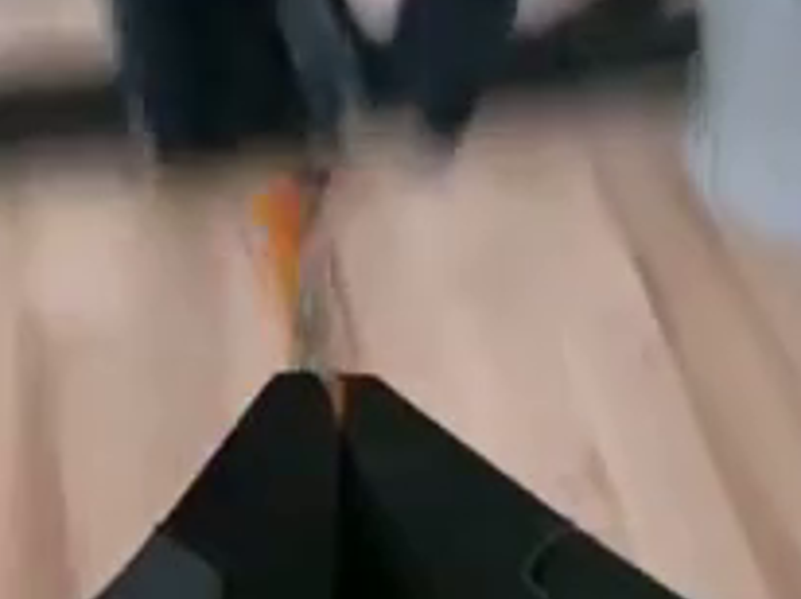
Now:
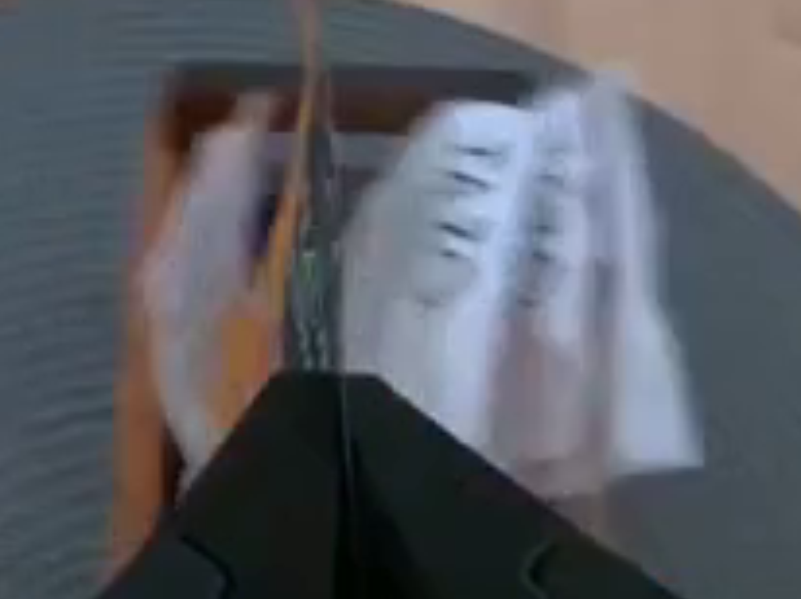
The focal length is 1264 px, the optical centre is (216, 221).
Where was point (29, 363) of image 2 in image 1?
out of view
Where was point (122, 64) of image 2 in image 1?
out of view
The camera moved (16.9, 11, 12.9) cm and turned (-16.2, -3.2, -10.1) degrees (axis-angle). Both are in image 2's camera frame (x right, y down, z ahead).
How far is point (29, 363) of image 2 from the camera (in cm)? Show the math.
In image 1: out of view, so can't triangulate
Estimated depth ≈ 26.7 cm
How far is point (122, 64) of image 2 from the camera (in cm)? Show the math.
In image 1: out of view, so can't triangulate
Estimated depth ≈ 30.8 cm
